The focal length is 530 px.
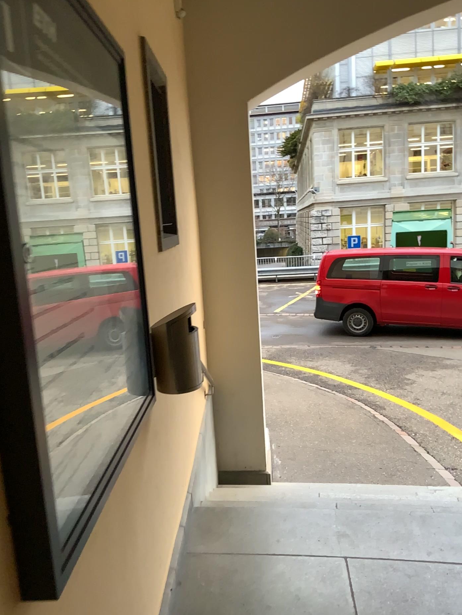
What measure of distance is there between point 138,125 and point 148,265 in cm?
55

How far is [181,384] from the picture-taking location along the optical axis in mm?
2042

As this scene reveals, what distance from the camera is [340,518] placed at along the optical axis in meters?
2.56

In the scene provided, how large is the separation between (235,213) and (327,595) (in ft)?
9.75

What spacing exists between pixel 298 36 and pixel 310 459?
11.5 ft

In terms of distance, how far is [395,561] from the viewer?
7.35ft

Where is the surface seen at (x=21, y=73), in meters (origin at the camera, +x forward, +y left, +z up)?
(0.87, 0.35, 0.39)

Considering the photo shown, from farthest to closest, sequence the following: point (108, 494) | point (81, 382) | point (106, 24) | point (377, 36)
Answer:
point (377, 36) > point (106, 24) > point (108, 494) > point (81, 382)

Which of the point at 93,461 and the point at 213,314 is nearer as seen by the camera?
the point at 93,461

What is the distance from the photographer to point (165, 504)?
2.16 meters

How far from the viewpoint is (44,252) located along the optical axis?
94cm

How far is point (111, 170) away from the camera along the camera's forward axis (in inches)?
58.2

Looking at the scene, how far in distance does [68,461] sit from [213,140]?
12.0 feet

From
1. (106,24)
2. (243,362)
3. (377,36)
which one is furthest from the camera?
(243,362)

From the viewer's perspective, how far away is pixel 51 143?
3.35 ft

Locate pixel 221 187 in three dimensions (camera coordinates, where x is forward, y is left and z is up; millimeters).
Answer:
(4303, 83, 976)

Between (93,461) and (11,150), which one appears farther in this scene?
(93,461)

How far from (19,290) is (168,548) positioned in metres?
1.71

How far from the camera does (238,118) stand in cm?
419

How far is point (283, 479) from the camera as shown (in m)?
4.40

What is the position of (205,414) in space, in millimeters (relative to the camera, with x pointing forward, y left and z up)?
(3620, 172, -733)

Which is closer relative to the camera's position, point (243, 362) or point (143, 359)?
point (143, 359)

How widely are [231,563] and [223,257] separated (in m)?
2.60
